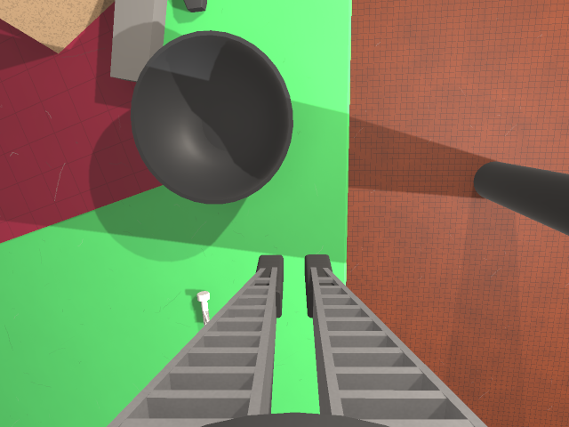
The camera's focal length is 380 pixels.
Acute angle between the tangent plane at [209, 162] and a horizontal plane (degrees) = 40
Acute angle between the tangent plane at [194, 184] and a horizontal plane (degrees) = 69
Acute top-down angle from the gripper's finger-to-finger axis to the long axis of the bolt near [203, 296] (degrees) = 86
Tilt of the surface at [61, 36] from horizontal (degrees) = 65
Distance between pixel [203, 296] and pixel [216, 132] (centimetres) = 14.8
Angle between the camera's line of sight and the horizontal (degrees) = 76
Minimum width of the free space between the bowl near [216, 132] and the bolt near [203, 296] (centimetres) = 10.2
